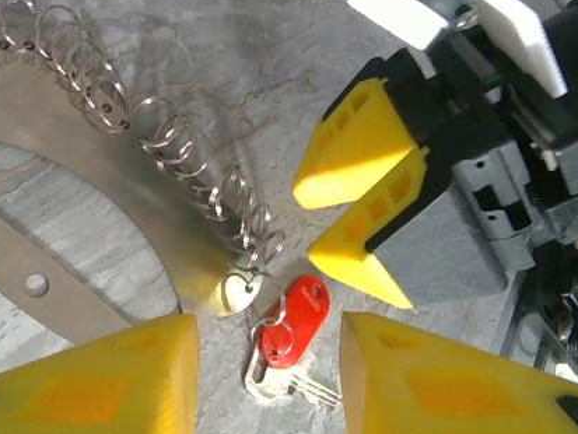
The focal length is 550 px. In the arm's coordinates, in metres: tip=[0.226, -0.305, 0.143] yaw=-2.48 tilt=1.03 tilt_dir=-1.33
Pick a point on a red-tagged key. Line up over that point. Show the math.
Red-tagged key: at (286, 340)
Spot straight below the gripper: (61, 373)
Gap right in the picture: about 0.094 m
Gap up in the picture: about 0.016 m
Picture right, in the arm's axes = (cos(yaw), sin(yaw)) = (cos(-2.48), sin(-2.48)) = (-0.789, -0.614)
Picture up, in the arm's axes = (-sin(yaw), cos(yaw)) = (0.614, -0.789)
Move = gap right * picture right + gap up * picture up = 0.094 * (-0.789, -0.614) + 0.016 * (0.614, -0.789) = (-0.064, -0.070) m
Goal = tip + move = (0.226, -0.305) + (-0.064, -0.070) = (0.162, -0.375) m
Distance to move = sqrt((-0.064)^2 + (-0.070)^2) = 0.095 m
Lined up already (within 0.02 m)? 0.095 >= 0.02, so no
